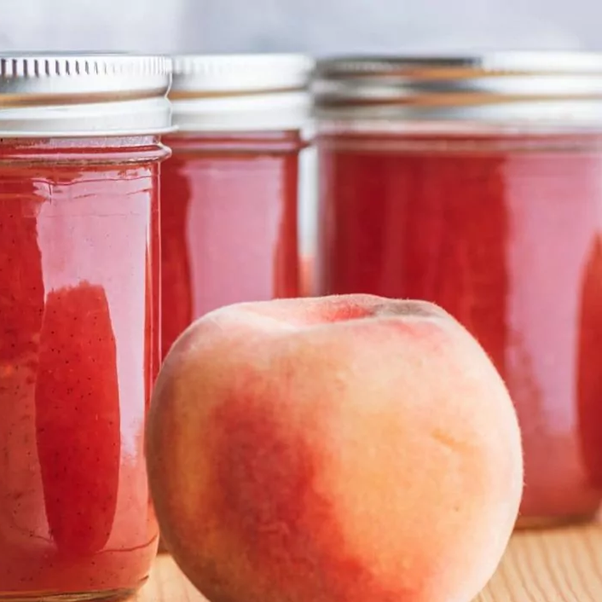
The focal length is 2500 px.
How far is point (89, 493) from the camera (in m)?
0.476
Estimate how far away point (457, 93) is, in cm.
53.6
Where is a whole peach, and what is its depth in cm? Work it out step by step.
Position in the image: (332, 465)
Edge pixels: (148, 419), (517, 507)
Apparent span = √((517 - 148)² + (507 - 419)²) = 379 px
Actual span ≈ 6.8 cm
Distance = focal length · actual span / apparent span = 2500 · 6.8 / 379 = 44.9 cm
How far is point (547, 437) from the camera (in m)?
0.546
